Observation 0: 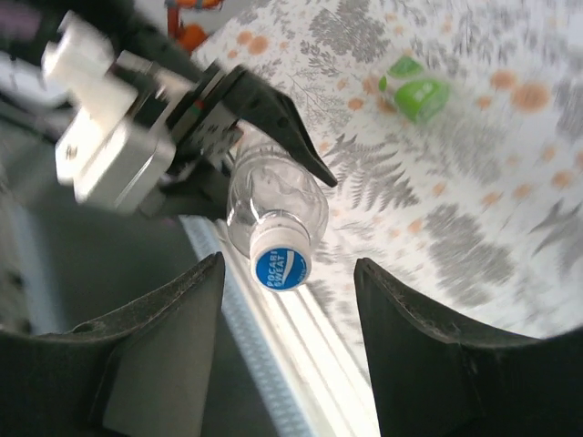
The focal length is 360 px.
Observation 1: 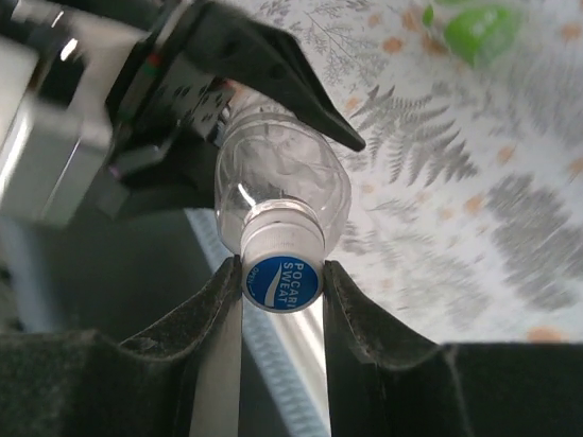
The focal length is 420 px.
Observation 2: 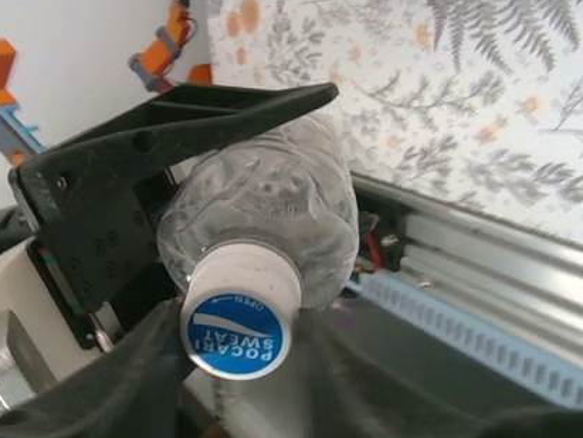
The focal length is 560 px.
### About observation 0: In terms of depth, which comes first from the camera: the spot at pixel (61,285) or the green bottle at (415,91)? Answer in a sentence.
Looking at the spot at pixel (61,285) and the green bottle at (415,91), what sits nearer the lens is the green bottle at (415,91).

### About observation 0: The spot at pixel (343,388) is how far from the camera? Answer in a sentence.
The spot at pixel (343,388) is at a depth of 45.5 cm.

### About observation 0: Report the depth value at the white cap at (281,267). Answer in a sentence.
From the look of it, the white cap at (281,267) is 16.9 cm from the camera.

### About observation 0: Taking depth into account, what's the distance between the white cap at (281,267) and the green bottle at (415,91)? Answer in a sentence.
The white cap at (281,267) and the green bottle at (415,91) sit about 37.8 cm from each other.

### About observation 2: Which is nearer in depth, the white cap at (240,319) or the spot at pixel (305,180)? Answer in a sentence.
Of the white cap at (240,319) and the spot at pixel (305,180), the lower depth value goes to the white cap at (240,319).

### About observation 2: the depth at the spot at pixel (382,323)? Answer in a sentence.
The spot at pixel (382,323) is at a depth of 59.4 cm.

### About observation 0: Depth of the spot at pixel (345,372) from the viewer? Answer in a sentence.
The camera sees the spot at pixel (345,372) at a depth of 45.9 cm.

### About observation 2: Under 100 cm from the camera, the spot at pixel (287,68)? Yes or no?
Yes.

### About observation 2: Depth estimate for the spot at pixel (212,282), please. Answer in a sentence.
Looking through the camera, the spot at pixel (212,282) is about 13.5 cm away.

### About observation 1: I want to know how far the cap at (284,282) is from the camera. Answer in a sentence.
The z-distance from the camera to the cap at (284,282) is 13.9 cm.

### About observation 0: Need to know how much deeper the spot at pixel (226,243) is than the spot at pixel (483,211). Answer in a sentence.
Along the optical axis, the spot at pixel (226,243) is offset behind the spot at pixel (483,211) by 13.0 cm.

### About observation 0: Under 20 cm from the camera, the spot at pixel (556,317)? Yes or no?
No.

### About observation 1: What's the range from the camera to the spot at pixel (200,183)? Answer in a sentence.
The spot at pixel (200,183) appears at a camera distance of 21.4 cm.

